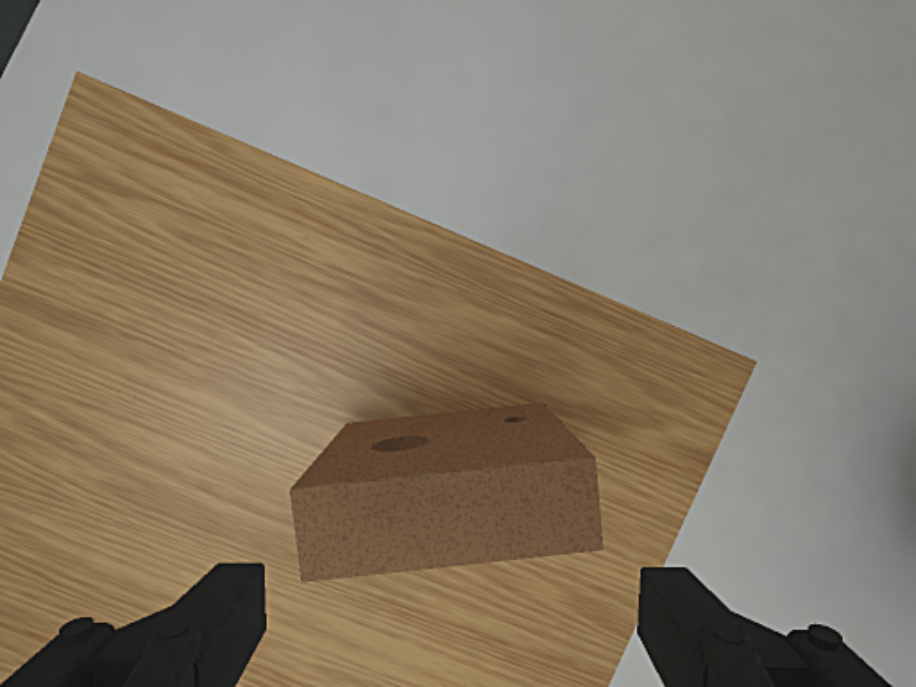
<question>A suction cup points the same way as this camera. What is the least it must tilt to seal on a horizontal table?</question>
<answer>4°</answer>
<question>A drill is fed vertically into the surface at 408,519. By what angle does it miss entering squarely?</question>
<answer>0°</answer>
